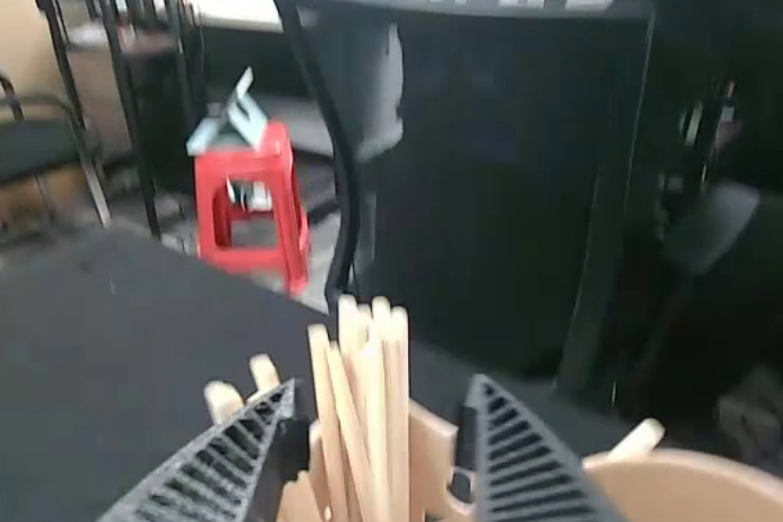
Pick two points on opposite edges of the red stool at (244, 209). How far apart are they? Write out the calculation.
Physical span ≈ 23.6 cm
Edges: (198, 212), (300, 207)
Span in the image = √((300 - 198)² + (212 - 207)²) = 102 px
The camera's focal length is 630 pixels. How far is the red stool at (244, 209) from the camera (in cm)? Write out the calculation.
Depth = focal length · physical span / span in the image = 630 · 23.6 / 102 = 145.8 cm
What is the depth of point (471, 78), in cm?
59.2
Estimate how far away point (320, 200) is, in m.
1.882
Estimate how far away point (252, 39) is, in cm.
174.4
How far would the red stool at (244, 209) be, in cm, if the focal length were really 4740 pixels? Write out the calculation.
Depth = focal length · physical span / span in the image = 4740 · 23.6 / 102 = 1096.7 cm
